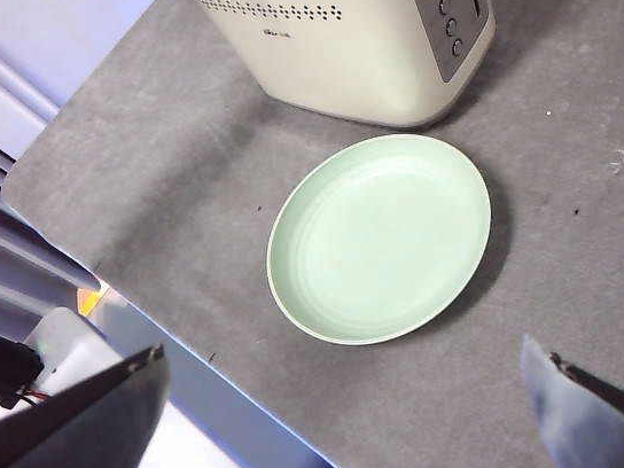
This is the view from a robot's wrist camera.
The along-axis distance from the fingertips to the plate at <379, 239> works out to 31.2 centimeters.
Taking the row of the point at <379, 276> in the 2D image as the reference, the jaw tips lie below it.
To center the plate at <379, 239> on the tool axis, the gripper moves 2.6 centimeters right and 7.5 centimeters down.
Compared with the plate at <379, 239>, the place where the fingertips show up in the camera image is lower.
